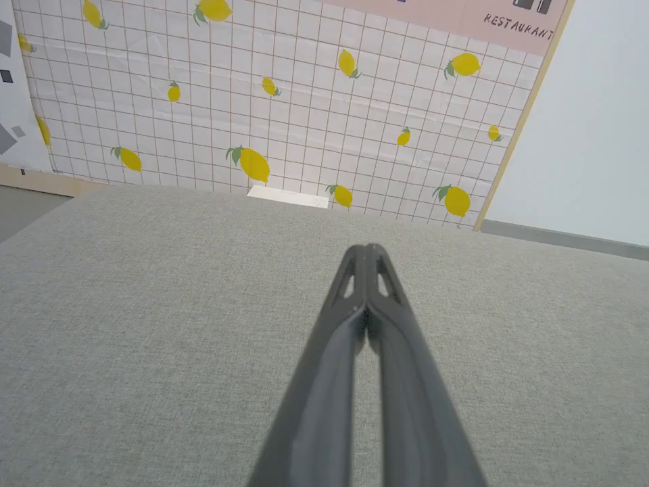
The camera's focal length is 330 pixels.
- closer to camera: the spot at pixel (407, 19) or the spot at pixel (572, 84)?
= spot at pixel (407, 19)
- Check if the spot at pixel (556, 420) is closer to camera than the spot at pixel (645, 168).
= yes
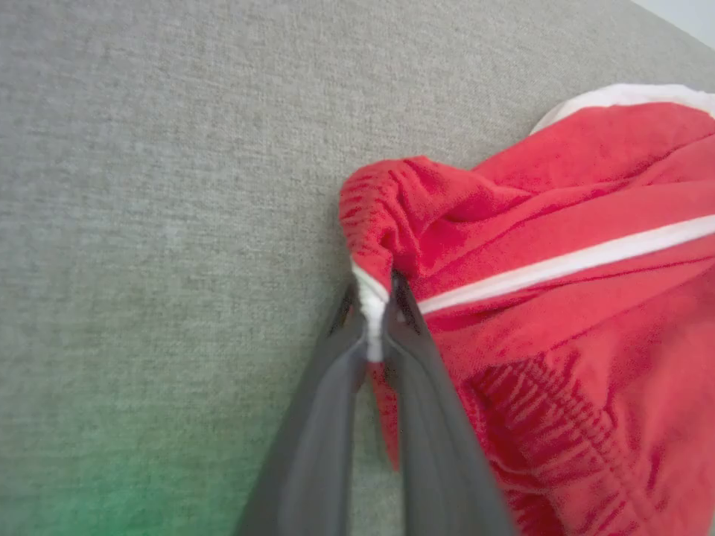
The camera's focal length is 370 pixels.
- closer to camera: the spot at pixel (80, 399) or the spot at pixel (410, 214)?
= spot at pixel (80, 399)
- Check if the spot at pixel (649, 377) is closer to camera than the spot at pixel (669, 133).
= yes
